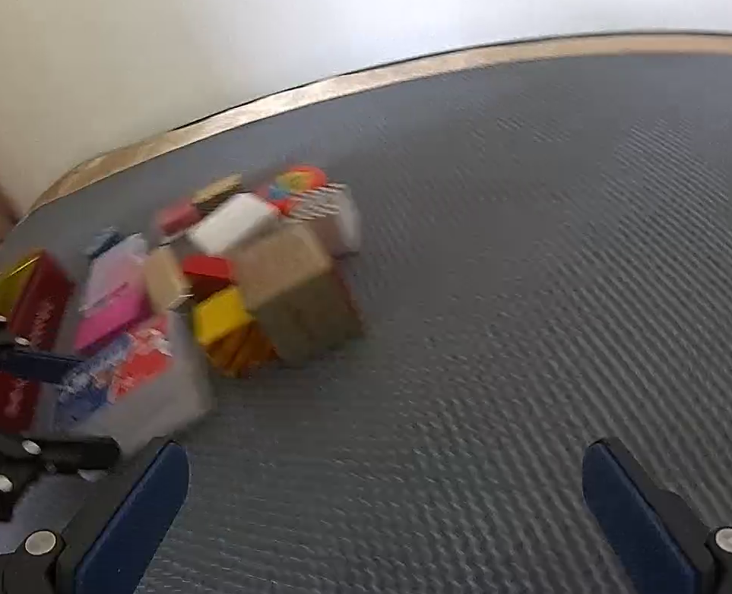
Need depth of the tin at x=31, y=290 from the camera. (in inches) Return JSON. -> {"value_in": 12.8}
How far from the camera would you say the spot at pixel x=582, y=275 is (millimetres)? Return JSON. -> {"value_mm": 195}
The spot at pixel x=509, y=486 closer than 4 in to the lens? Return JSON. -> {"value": false}
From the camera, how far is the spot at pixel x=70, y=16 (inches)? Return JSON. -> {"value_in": 18.8}
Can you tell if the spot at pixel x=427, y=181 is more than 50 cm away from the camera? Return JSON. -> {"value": false}
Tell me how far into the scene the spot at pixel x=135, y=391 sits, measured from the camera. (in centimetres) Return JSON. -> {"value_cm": 21.6}
